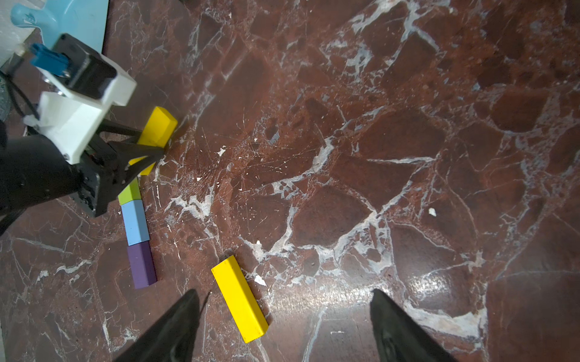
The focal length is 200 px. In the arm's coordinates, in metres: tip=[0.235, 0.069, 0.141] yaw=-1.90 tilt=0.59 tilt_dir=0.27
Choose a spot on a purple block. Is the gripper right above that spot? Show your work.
Purple block: pixel (137, 250)
Where the gripper would land: (329, 232)
Gap right in the picture ≈ -0.277 m
Gap up in the picture ≈ -0.045 m
Picture right, in the arm's axes = (cos(yaw), sin(yaw)) = (cos(-1.90), sin(-1.90)) = (-0.323, -0.946)
Picture up, in the arm's axes = (-sin(yaw), cos(yaw)) = (0.946, -0.323)
Move = gap right × picture right + gap up × picture up = -0.277 × (-0.323, -0.946) + (-0.045) × (0.946, -0.323) = (0.047, 0.277) m
Goal = tip + move = (0.235, 0.069) + (0.047, 0.277) = (0.282, 0.346) m
Distance to move = √(0.047² + 0.277²) = 0.281 m
Lined up (within 0.02 m)? 0.281 ≥ 0.02, so no
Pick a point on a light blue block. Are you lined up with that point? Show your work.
Light blue block: pixel (133, 211)
Where the gripper would land: (329, 232)
Gap right in the picture ≈ -0.286 m
Gap up in the picture ≈ 0.009 m
Picture right, in the arm's axes = (cos(yaw), sin(yaw)) = (cos(-1.90), sin(-1.90)) = (-0.323, -0.946)
Picture up, in the arm's axes = (-sin(yaw), cos(yaw)) = (0.946, -0.323)
Move = gap right × picture right + gap up × picture up = -0.286 × (-0.323, -0.946) + 0.009 × (0.946, -0.323) = (0.101, 0.268) m
Goal = tip + move = (0.235, 0.069) + (0.101, 0.268) = (0.336, 0.337) m
Distance to move = √(0.101² + 0.268²) = 0.286 m
Lined up (within 0.02 m)? 0.286 ≥ 0.02, so no
